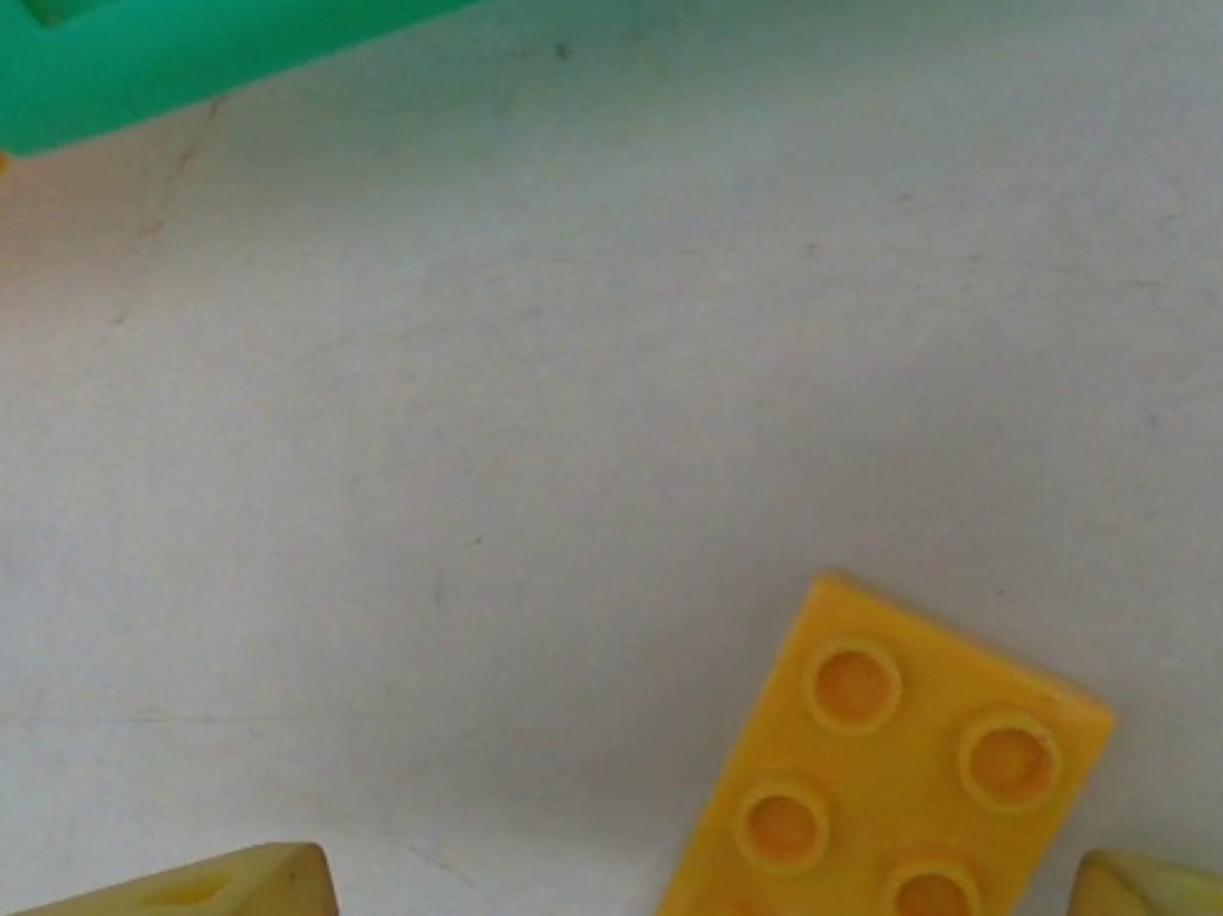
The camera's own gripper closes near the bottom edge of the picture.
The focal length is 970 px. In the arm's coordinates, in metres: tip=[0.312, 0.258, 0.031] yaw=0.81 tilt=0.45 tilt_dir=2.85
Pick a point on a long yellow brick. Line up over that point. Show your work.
Long yellow brick: at (855, 873)
Going straight down, the gripper lands at: (719, 866)
Gap right in the image ≈ 0.014 m
Gap up in the image ≈ 0.001 m
Image right, in the arm's axes = (cos(yaw), sin(yaw)) = (cos(0.81), sin(0.81)) = (0.689, 0.724)
Image up, in the arm's axes = (-sin(yaw), cos(yaw)) = (-0.724, 0.689)
Move = gap right · image right + gap up · image up = 0.014 · (0.689, 0.724) + 0.001 · (-0.724, 0.689) = (0.009, 0.011) m
New position = tip + move = (0.312, 0.258) + (0.009, 0.011) = (0.321, 0.269) m
Distance to move = √(0.009² + 0.011²) = 0.014 m
Lined up to begin with (within 0.02 m)? 0.014 < 0.02, so yes
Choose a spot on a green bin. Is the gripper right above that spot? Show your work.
Green bin: at (229, 38)
Going straight down, the gripper lands at: (719, 866)
Gap right in the image ≈ -0.037 m
Gap up in the image ≈ 0.077 m
Image right, in the arm's axes = (cos(yaw), sin(yaw)) = (cos(0.81), sin(0.81)) = (0.689, 0.724)
Image up, in the arm's axes = (-sin(yaw), cos(yaw)) = (-0.724, 0.689)
Move = gap right · image right + gap up · image up = -0.037 · (0.689, 0.724) + 0.077 · (-0.724, 0.689) = (-0.081, 0.026) m
New position = tip + move = (0.312, 0.258) + (-0.081, 0.026) = (0.231, 0.284) m
Distance to move = √((-0.081)² + 0.026²) = 0.085 m
Lined up (within 0.02 m)? 0.085 ≥ 0.02, so no
